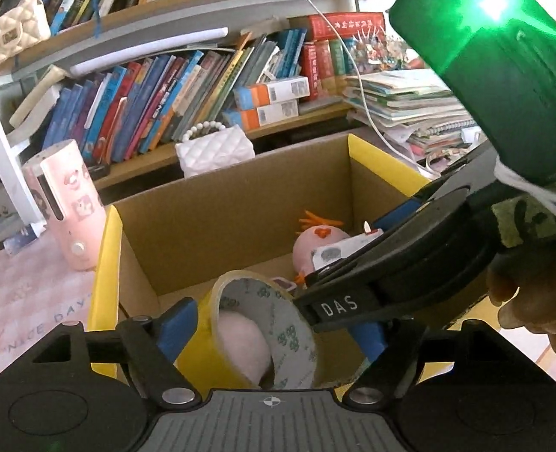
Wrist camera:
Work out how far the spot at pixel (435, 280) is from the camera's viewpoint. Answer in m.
About 0.079 m.
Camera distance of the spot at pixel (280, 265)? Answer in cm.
About 33.5 cm.
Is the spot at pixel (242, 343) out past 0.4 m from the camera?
No.
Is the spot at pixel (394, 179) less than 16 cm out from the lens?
No.
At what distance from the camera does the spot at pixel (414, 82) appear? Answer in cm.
About 45.7 cm.
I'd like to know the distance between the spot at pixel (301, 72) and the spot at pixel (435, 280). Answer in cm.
About 66.6 cm.
